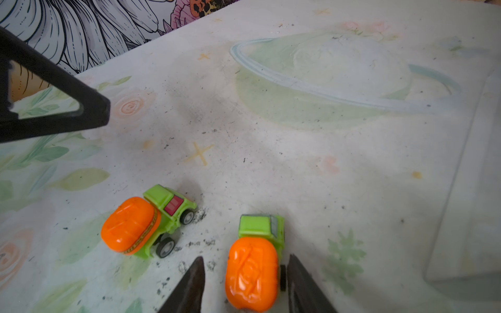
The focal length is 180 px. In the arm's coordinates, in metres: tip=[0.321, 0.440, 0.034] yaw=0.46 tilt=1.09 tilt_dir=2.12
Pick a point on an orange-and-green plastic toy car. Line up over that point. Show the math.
Orange-and-green plastic toy car: pixel (138, 227)
Spot straight below the gripper: (243, 265)
Error right in the image ≈ -0.060 m
Error up in the image ≈ 0.019 m
Image right, in the arm's axes = (cos(yaw), sin(yaw)) = (cos(0.46), sin(0.46)) = (0.896, 0.444)
Image up, in the arm's axes = (-sin(yaw), cos(yaw)) = (-0.444, 0.896)
Move = error right × image right + error up × image up = -0.060 × (0.896, 0.444) + 0.019 × (-0.444, 0.896) = (-0.062, -0.010) m
Target = tip + move = (0.321, 0.440) + (-0.062, -0.010) = (0.259, 0.430) m
Distance to move = √((-0.062)² + (-0.010)²) = 0.063 m
Lined up before the move (within 0.02 m)? 0.063 ≥ 0.02, so no
